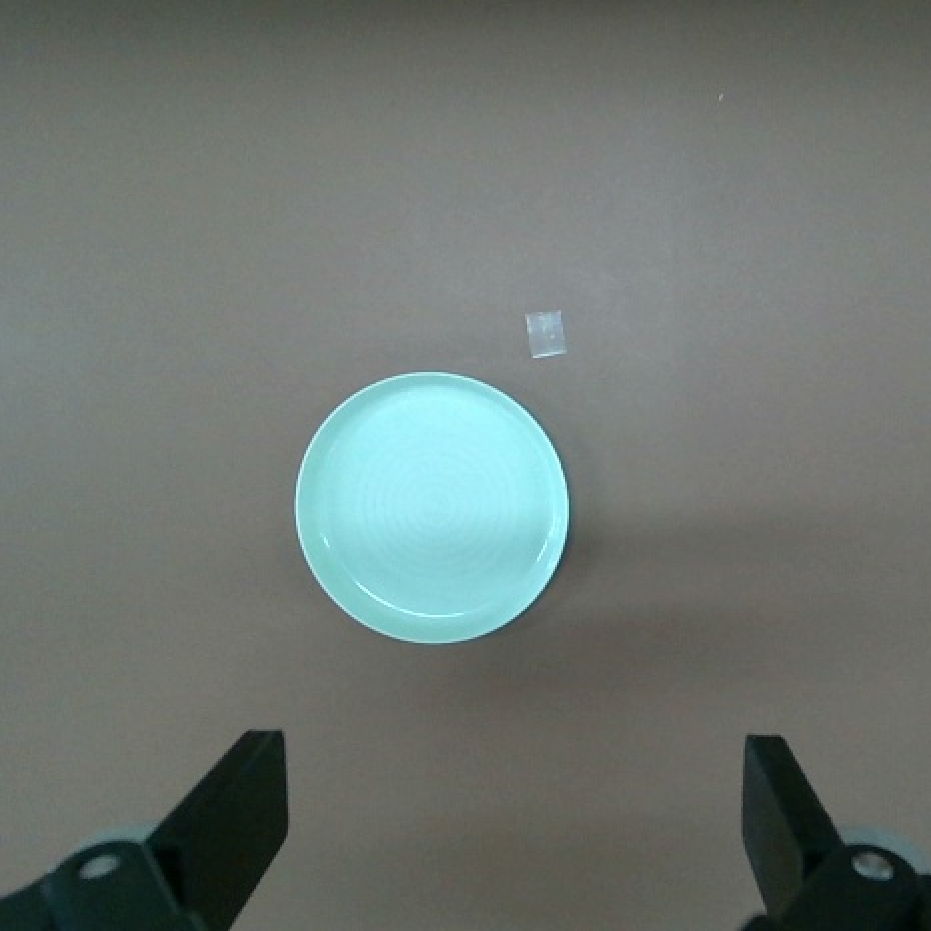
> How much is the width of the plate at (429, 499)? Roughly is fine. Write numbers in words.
eighteen centimetres
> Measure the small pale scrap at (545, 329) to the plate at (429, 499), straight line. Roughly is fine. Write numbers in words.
fourteen centimetres
